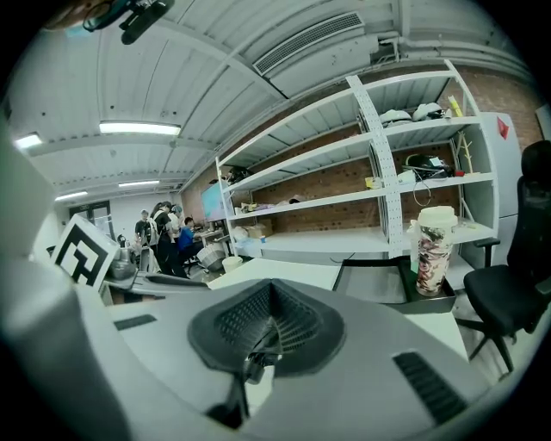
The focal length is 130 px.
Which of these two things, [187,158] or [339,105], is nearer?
[339,105]

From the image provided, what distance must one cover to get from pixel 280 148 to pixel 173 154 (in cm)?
283.2

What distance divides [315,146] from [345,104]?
2.275 feet

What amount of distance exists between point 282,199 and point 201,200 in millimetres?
2979

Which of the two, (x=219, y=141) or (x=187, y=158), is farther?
(x=187, y=158)

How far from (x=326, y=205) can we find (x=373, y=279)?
1414mm

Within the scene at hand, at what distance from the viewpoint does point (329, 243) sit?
1.21 metres

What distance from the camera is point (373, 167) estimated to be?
3.826ft

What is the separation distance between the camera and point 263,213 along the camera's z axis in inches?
57.30

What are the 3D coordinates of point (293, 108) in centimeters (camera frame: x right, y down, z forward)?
(29.2, -164.3, 162.2)

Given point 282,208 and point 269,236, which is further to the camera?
point 269,236

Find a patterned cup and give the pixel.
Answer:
[434,239]

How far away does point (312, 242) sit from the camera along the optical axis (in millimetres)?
1346

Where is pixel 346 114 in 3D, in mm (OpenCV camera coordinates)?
(758, -1068, 1041)

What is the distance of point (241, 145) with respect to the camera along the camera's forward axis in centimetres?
237.1

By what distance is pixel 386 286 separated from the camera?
265 millimetres

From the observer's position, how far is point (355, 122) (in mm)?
1169

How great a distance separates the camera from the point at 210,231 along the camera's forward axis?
2.95 m
